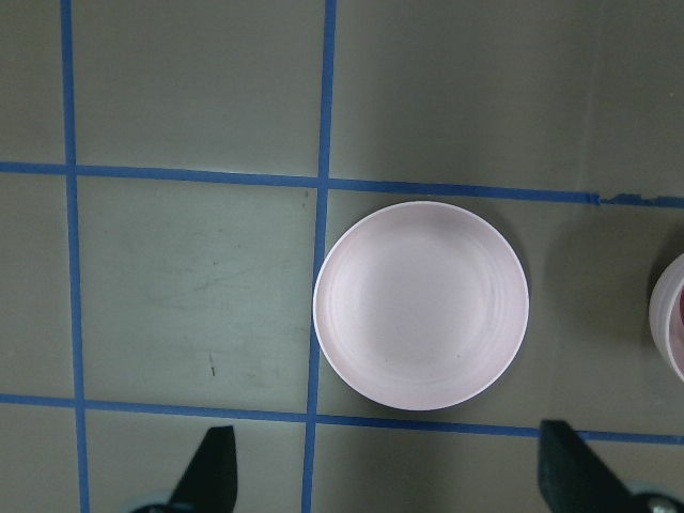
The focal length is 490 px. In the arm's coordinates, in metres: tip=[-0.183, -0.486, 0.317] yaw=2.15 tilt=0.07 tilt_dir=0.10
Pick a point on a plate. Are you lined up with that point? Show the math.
Plate: pixel (421, 299)
Going straight down, the gripper lands at: (368, 263)
Offset right in the image ≈ 0.052 m
Offset up in the image ≈ -0.037 m
Image right, in the arm's axes = (cos(yaw), sin(yaw)) = (cos(2.15), sin(2.15)) = (-0.547, 0.837)
Image up, in the arm's axes = (-sin(yaw), cos(yaw)) = (-0.837, -0.547)
Move = offset right × image right + offset up × image up = 0.052 × (-0.547, 0.837) + (-0.037) × (-0.837, -0.547) = (0.003, 0.064) m
Target = tip + move = (-0.183, -0.486) + (0.003, 0.064) = (-0.180, -0.422) m
Length of the move = √(0.003² + 0.064²) = 0.064 m
Lined up (within 0.02 m)? 0.064 ≥ 0.02, so no
